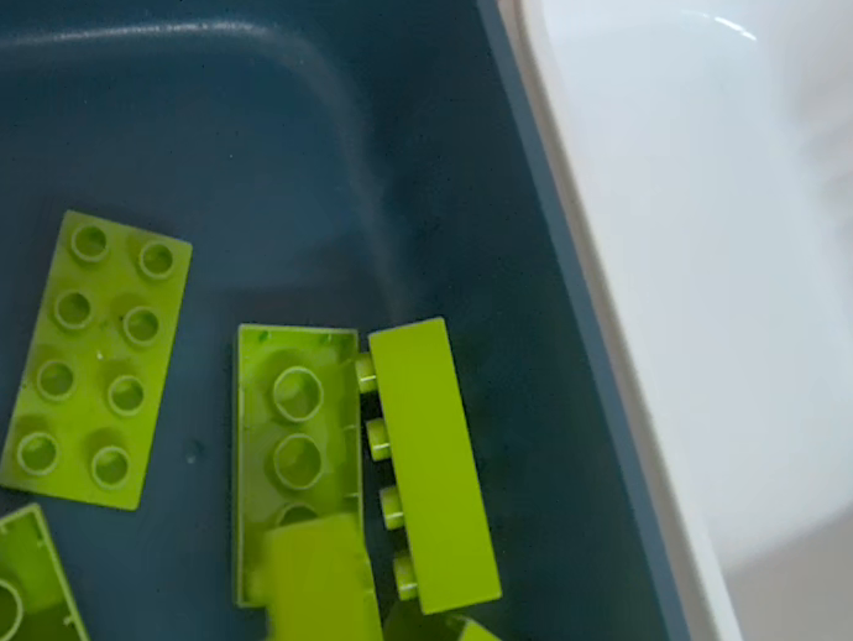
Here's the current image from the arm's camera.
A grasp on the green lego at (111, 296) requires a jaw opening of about 3.1 cm.
